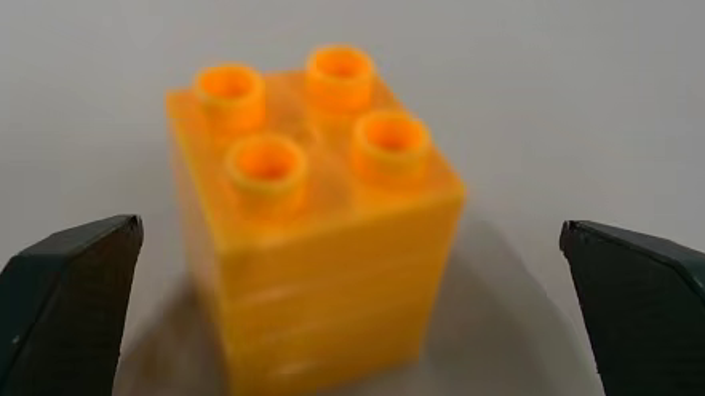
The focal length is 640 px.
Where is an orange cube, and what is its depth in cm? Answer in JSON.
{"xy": [314, 219], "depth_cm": 8.2}
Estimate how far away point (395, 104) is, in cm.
10.1
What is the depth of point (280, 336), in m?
0.092
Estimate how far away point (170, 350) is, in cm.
10.9
